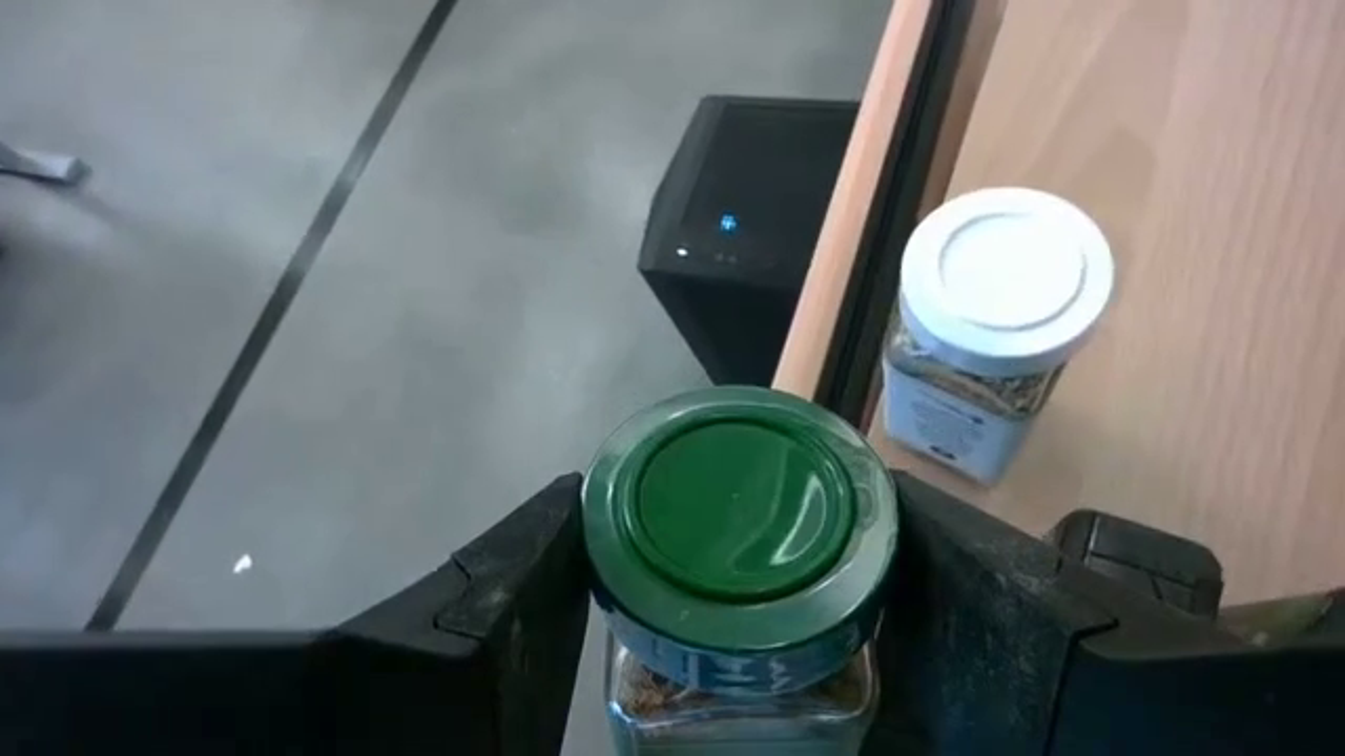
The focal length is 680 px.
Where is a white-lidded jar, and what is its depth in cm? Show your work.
Pixel: (1005, 263)
Opposite edges: (902, 281), (1066, 363)
Apparent size = √((1066 − 902)² + (363 − 281)²) = 183 px
Physical size ≈ 3.9 cm
Depth = focal length × physical size ÷ apparent size = 680 × 3.9 ÷ 183 = 14.5 cm
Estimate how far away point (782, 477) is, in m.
0.088
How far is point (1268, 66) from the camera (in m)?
0.258
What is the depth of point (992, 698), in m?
0.069
